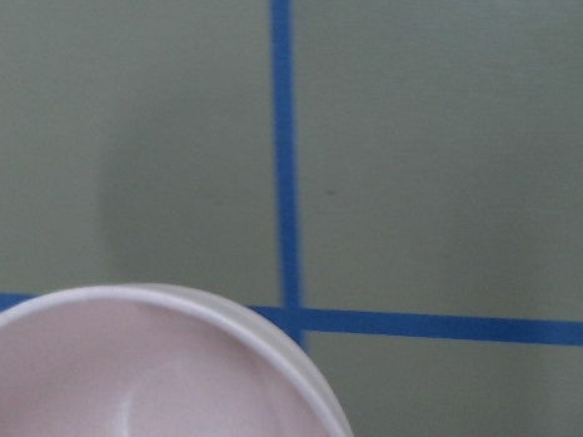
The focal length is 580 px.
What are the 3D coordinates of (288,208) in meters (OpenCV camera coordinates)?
(-0.001, -0.005, 0.266)

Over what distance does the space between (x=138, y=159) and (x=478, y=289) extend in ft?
0.557

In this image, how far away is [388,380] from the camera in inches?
10.21

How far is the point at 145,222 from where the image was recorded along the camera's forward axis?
0.284m

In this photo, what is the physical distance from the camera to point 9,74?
0.980 feet

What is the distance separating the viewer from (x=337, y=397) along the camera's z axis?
0.265 metres

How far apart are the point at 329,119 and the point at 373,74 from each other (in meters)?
0.028

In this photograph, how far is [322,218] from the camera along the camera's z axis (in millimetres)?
262

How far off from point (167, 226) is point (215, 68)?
79 mm

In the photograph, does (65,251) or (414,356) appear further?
(65,251)

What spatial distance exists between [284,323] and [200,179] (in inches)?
3.08

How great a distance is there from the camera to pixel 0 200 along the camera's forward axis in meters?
0.304

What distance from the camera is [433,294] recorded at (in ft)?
0.827

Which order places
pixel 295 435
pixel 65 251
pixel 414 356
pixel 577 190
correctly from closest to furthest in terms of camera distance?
1. pixel 295 435
2. pixel 577 190
3. pixel 414 356
4. pixel 65 251

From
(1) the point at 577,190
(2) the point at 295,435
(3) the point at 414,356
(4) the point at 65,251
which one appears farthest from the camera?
(4) the point at 65,251

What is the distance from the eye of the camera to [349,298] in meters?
0.261

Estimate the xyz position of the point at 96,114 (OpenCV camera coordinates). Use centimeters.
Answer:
(-9.7, -5.2, 28.7)

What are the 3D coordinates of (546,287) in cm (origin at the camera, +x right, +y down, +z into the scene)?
(10.7, 2.9, 24.0)

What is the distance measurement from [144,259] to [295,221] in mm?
79

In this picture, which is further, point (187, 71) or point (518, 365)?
point (187, 71)

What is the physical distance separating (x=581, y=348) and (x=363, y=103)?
13.8 cm

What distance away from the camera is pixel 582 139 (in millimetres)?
233

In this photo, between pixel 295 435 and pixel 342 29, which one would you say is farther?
pixel 342 29
